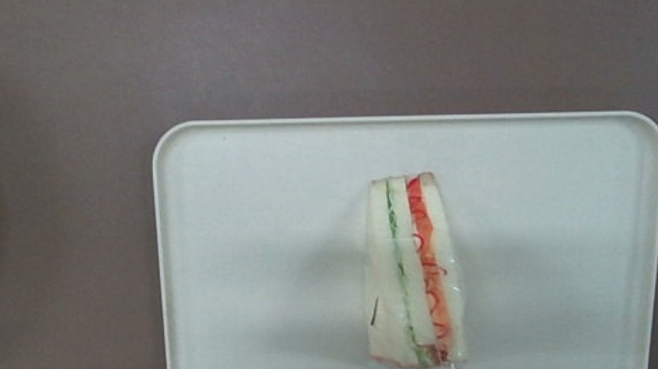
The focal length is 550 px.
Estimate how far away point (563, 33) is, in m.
0.396
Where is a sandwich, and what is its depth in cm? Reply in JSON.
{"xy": [413, 272], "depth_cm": 36.2}
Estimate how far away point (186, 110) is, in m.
0.414
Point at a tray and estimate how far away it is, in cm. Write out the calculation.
Location: (259, 314)
Opposite edges: (161, 290), (653, 278)
Size in pixels = √((653 − 161)² + (290 − 278)²) = 492 px
Actual size ≈ 38.5 cm
Depth = focal length × actual size ÷ size in pixels = 550 × 38.5 ÷ 492 = 43.0 cm
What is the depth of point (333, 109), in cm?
41.0
